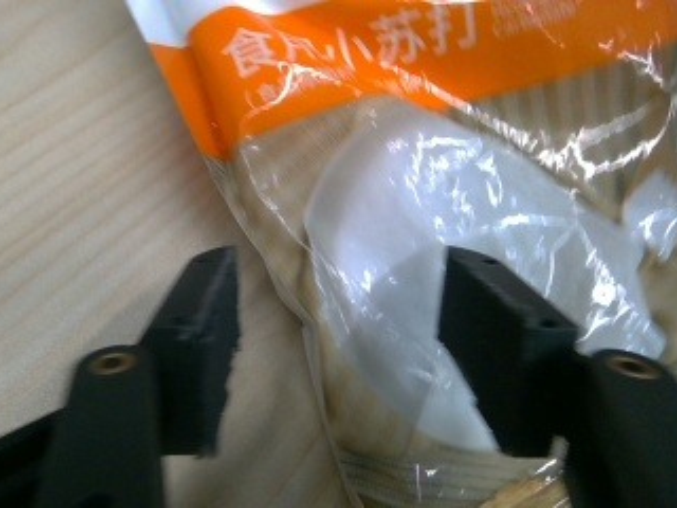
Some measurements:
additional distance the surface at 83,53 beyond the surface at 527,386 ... 66 millimeters
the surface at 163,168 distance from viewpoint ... 127 millimeters
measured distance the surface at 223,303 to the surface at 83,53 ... 108 millimeters
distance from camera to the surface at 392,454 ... 92 millimeters
